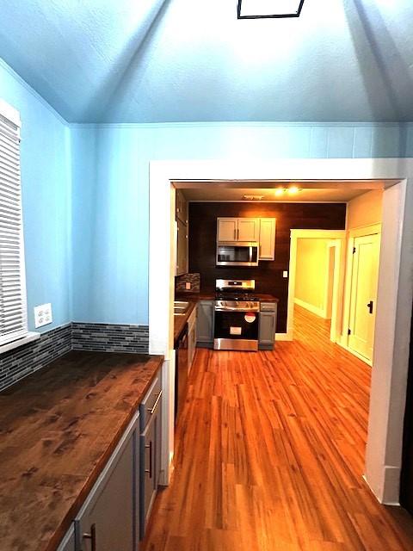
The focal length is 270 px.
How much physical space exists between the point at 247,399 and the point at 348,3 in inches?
118

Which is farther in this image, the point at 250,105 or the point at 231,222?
the point at 231,222

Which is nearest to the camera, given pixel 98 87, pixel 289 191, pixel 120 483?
pixel 120 483

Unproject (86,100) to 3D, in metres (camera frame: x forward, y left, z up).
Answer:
(1.42, 0.63, 0.92)

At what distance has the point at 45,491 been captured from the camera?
0.70 m

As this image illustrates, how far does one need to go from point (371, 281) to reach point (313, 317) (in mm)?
3568

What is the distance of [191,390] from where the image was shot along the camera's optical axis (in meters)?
3.06

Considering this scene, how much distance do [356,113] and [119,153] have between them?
1377 millimetres

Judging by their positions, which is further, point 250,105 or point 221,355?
point 221,355

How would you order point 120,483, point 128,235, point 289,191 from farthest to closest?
1. point 289,191
2. point 128,235
3. point 120,483

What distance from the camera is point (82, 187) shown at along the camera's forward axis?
1.69m

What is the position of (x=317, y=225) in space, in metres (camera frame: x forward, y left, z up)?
(4.93, -2.02, 0.90)

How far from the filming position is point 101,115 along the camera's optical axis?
157 cm

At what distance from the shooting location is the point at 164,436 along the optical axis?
5.67ft

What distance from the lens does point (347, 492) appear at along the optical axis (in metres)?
1.75

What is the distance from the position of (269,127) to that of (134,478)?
6.34ft

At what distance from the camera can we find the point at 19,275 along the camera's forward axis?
1289 millimetres

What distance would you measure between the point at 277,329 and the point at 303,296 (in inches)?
168

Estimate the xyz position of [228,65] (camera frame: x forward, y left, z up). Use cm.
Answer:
(116, -9, 90)

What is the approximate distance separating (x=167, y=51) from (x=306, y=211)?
434 centimetres

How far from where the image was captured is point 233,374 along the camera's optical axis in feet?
11.7

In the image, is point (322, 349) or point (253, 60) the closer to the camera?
point (253, 60)

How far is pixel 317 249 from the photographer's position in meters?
8.19
